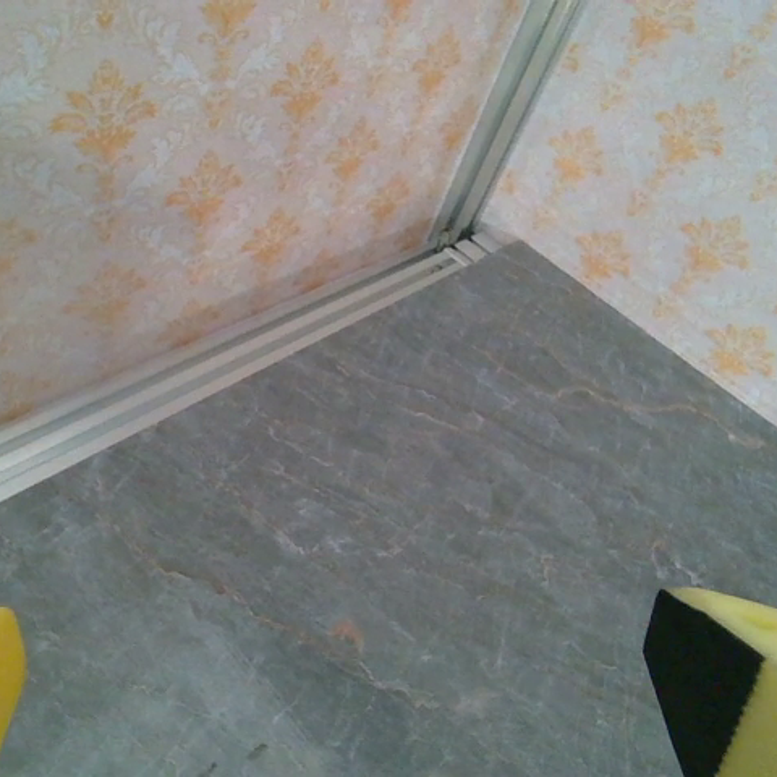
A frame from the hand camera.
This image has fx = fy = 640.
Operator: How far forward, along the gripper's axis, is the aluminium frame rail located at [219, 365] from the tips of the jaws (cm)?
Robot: Approx. 35.0 cm.
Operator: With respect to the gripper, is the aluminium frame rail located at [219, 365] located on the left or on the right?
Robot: Left, that's it.
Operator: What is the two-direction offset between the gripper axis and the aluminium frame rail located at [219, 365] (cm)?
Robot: It's 8.2 cm to the left and 11.1 cm down.
